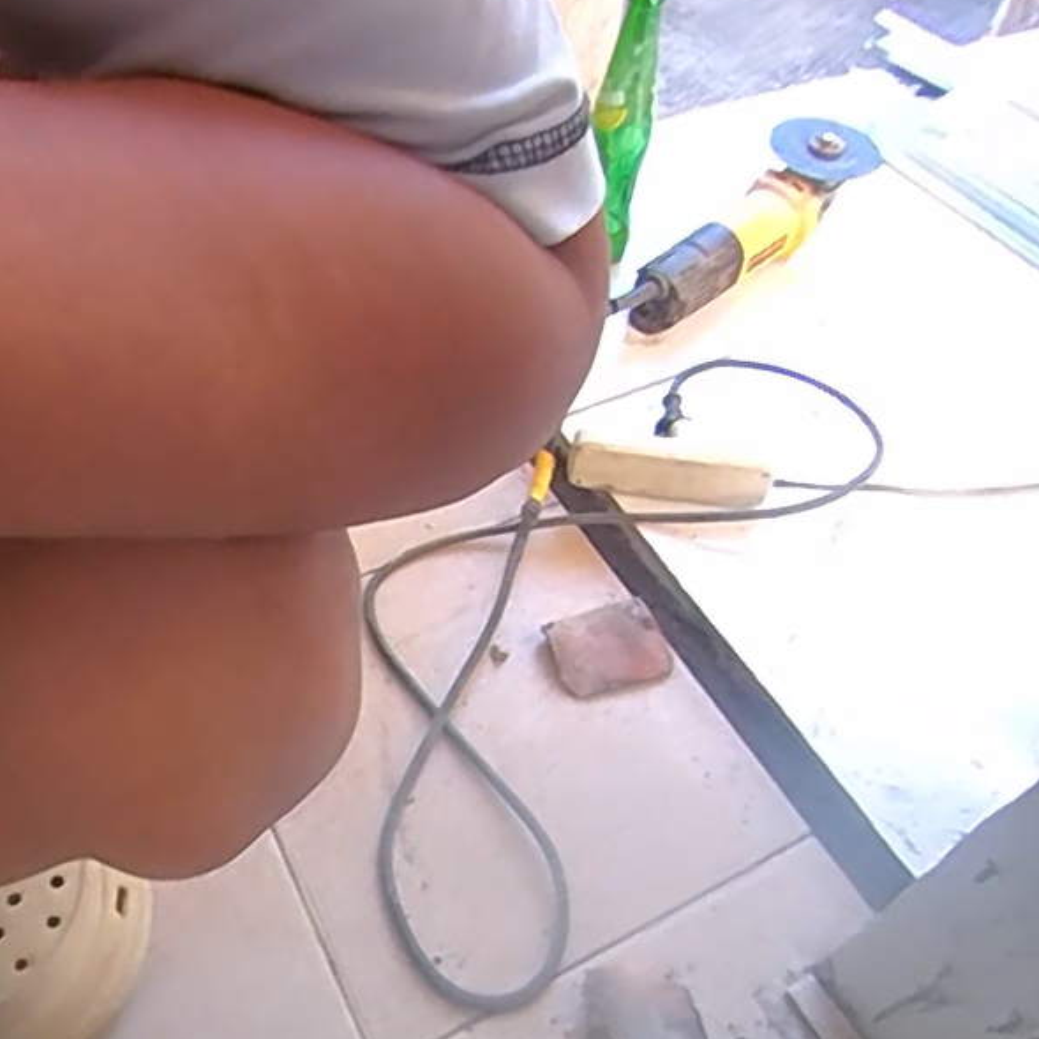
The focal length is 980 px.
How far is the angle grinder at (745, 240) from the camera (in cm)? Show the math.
Edge pixels: (849, 125), (642, 335)
True span ≈ 27.1 cm
Apparent span = √((849 − 642)² + (335 − 125)²) = 295 px
Depth = focal length × true span / apparent span = 980 × 27.1 / 295 = 90.0 cm
